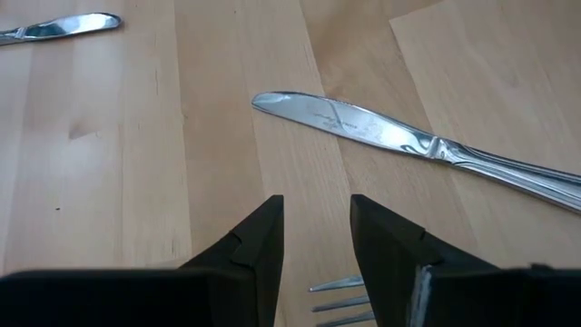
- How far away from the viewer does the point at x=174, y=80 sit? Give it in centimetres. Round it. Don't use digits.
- twenty centimetres
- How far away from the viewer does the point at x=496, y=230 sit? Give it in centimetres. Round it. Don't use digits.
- thirteen centimetres
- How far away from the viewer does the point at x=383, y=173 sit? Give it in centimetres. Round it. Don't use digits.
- fifteen centimetres
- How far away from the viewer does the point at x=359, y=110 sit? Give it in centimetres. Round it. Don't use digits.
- sixteen centimetres
